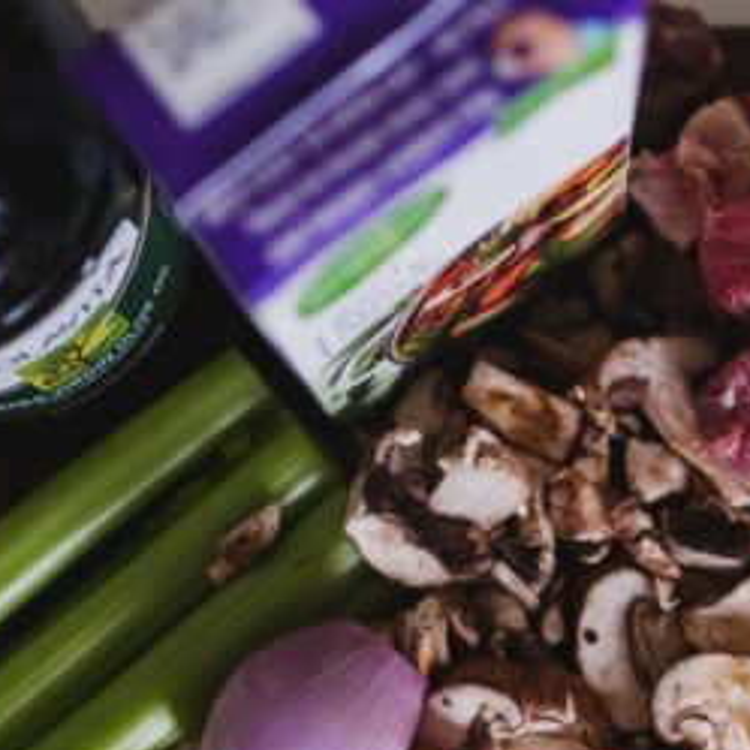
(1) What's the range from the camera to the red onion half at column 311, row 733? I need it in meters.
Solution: 0.561 m
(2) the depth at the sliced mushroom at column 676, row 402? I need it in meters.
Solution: 0.588 m
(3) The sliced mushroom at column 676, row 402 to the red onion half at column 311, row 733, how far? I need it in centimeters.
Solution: 11.9 cm
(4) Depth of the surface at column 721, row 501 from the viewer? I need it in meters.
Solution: 0.591 m
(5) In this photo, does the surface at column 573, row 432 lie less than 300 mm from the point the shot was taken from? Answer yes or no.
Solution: no
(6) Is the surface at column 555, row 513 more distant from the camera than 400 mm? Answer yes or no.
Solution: yes
